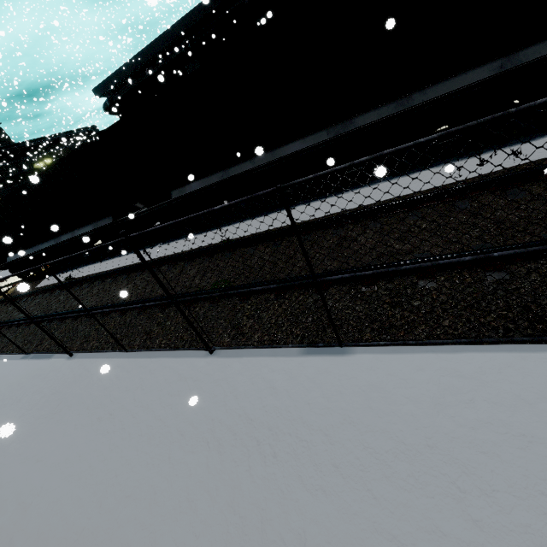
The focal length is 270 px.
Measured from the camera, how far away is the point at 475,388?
8.02ft

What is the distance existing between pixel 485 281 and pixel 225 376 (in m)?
3.54

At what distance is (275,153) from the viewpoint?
736 cm

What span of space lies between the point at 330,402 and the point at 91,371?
504cm

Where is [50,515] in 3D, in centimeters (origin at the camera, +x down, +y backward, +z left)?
(307, -347, 282)

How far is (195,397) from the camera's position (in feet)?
10.6

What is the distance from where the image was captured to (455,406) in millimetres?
2389

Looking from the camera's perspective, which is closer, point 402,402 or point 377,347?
point 402,402

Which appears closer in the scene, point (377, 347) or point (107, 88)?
point (377, 347)

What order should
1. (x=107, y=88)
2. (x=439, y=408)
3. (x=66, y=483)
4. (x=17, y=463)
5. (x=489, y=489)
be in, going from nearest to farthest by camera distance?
1. (x=489, y=489)
2. (x=439, y=408)
3. (x=66, y=483)
4. (x=17, y=463)
5. (x=107, y=88)

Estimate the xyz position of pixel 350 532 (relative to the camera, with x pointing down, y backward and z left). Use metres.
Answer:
(2.05, -2.17, -0.61)

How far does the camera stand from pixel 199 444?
3494 mm

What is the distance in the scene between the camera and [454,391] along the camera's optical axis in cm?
249

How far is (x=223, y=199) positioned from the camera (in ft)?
28.7

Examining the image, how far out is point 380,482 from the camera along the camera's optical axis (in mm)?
2232

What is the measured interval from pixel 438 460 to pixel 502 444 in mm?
471

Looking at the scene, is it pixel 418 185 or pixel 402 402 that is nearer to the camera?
pixel 402 402

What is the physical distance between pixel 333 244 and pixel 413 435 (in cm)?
360

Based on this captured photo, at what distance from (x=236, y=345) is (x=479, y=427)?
9.86 ft

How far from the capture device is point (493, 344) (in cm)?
270

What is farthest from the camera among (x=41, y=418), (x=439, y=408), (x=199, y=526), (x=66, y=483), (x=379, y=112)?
(x=379, y=112)

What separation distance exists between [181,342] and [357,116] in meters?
6.22

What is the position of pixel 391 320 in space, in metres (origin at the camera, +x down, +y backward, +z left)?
(0.58, -3.36, -1.45)
